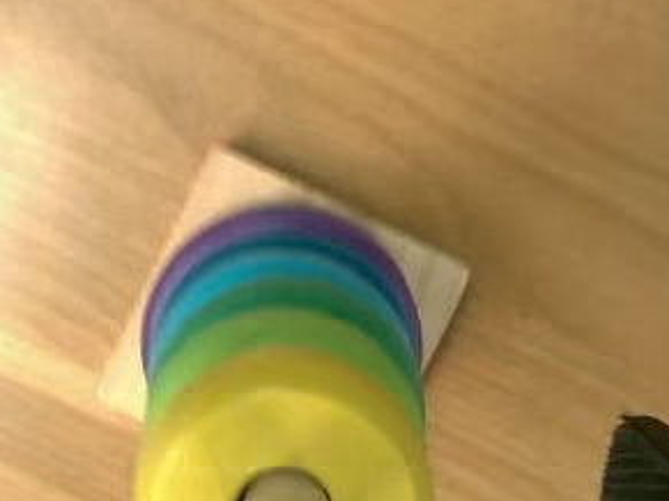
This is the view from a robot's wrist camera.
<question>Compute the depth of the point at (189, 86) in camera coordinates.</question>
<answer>approximately 271 mm</answer>
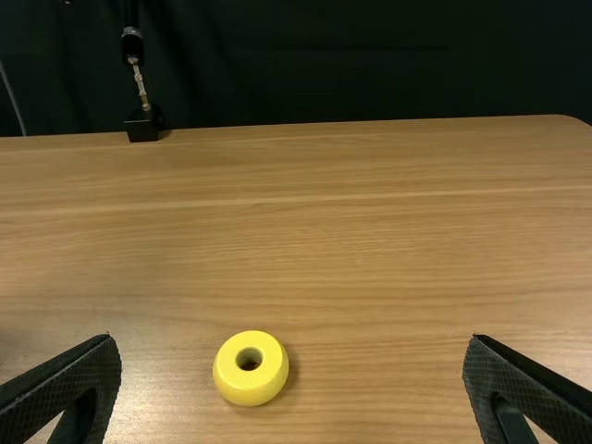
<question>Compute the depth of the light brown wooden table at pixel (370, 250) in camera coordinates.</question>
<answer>approximately 342 mm</answer>
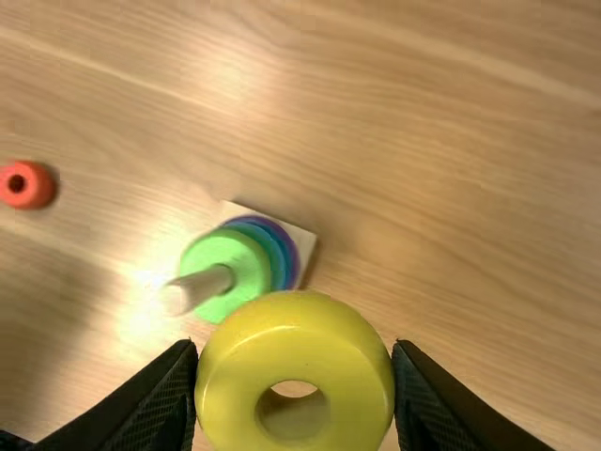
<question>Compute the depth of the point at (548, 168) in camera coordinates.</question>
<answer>approximately 307 mm</answer>
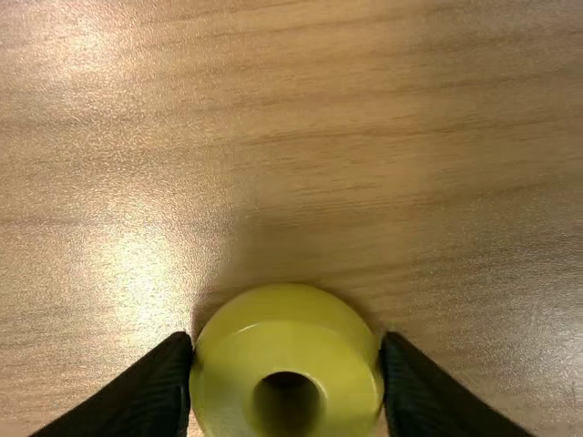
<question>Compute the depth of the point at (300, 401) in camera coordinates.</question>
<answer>approximately 93 mm</answer>
